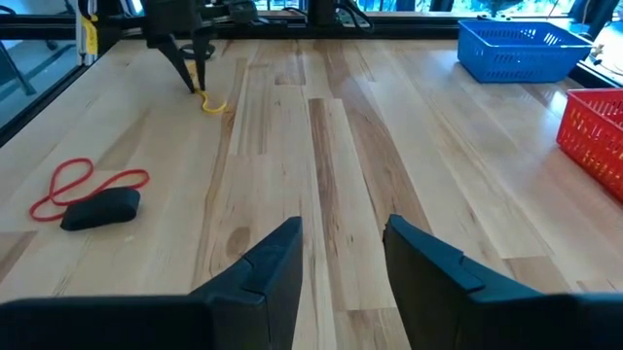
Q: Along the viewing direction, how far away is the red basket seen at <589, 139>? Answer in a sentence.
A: I'd say 0.303 meters.
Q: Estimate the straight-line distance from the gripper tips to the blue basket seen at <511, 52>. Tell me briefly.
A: 0.439 meters away.
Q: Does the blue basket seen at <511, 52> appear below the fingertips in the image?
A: No.
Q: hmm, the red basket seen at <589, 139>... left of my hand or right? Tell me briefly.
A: Right.
